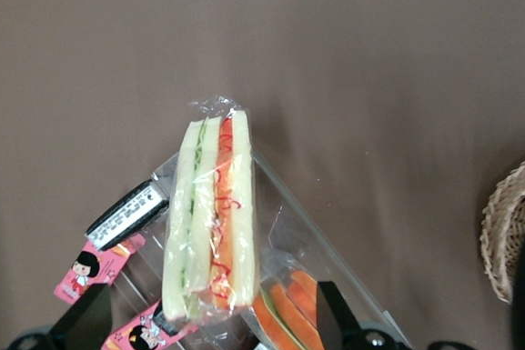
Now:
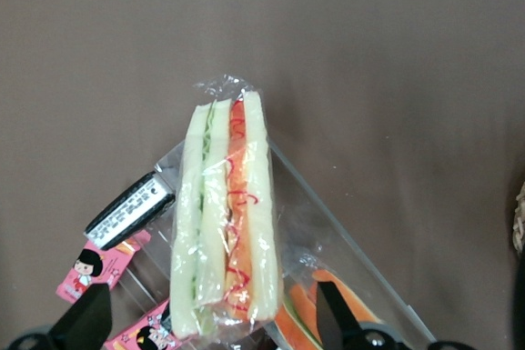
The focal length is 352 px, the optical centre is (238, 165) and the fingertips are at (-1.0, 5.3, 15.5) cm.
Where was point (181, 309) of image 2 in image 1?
[172, 296]
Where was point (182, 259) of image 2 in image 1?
[173, 254]
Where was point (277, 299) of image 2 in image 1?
[253, 289]
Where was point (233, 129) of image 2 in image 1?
[222, 143]
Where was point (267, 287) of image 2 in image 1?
[245, 279]
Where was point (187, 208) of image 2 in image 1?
[179, 211]
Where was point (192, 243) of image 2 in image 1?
[182, 240]
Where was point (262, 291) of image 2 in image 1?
[240, 282]
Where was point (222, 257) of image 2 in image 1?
[208, 253]
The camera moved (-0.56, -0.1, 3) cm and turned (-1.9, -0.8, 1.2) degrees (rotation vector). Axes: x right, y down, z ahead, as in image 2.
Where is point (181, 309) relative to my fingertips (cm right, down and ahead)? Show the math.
Match in image 1: (172, 296)
Lens distortion: small
Without the rotation = (172, 296) rotated by (1.9, 0.8, -1.2) degrees = (180, 284)
Parallax in y = 284 − 309 = -25 px
Pixels from centre = 284 − 165 = 119 px
Depth = (focal length × move down − pixels from centre × move ahead) ÷ parallax = (352 × (-0.1) − 119 × 3) ÷ (-25) = (-35.2 − 357) ÷ (-25) = -392.2 ÷ (-25) = 15.7 cm
Right of the camera = (x − centre x) × depth ÷ focal length = (181 − 238) × 15.7 ÷ 352 = -2.5 cm
Down from the camera = (y − centre y) × depth ÷ focal length = (309 − 165) × 15.7 ÷ 352 = 6.4 cm
Offset = (right, down, depth) − fingertips = (-2.5, 6.4, 15.7) − (-1.0, 5.3, 15.5) = (-1.5, 1.1, 0.2) cm
Between the fingers? maybe
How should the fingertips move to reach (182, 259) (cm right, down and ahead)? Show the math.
Match in image 1: (173, 254)
Lens distortion: small
Without the rotation = (173, 254) rotated by (1.9, 0.8, -1.2) degrees = (180, 243)
Parallax in y = 243 − 259 = -16 px
Pixels from centre = 243 − 165 = 78 px
Depth = (focal length × move down − pixels from centre × move ahead) ÷ parallax = (352 × (-0.1) − 78 × 3) ÷ (-16) = (-35.2 − 234) ÷ (-16) = -269.2 ÷ (-16) = 16.8 cm
Right of the camera = (x − centre x) × depth ÷ focal length = (182 − 238) × 16.8 ÷ 352 = -2.7 cm
Down from the camera = (y − centre y) × depth ÷ focal length = (259 − 165) × 16.8 ÷ 352 = 4.5 cm
Offset = (right, down, depth) − fingertips = (-2.7, 4.5, 16.8) − (-1.0, 5.3, 15.5) = (-1.7, -0.8, 1.3) cm
Between the fingers? maybe
